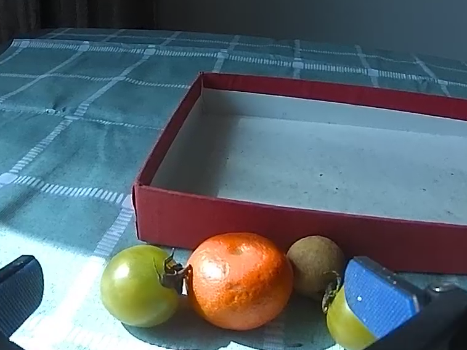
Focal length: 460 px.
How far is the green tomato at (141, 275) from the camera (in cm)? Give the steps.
True size ~ 3.3 cm
Endpoints: (136, 326), (145, 244)
Apparent size = sqrt((145 - 136)**2 + (326 - 244)**2) = 82 px
Distance from the camera = focal length * true size / apparent size = 460 * 3.3 / 82 = 18.5 cm
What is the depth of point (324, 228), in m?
0.20
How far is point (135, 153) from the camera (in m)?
0.32
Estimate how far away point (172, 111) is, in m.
0.39
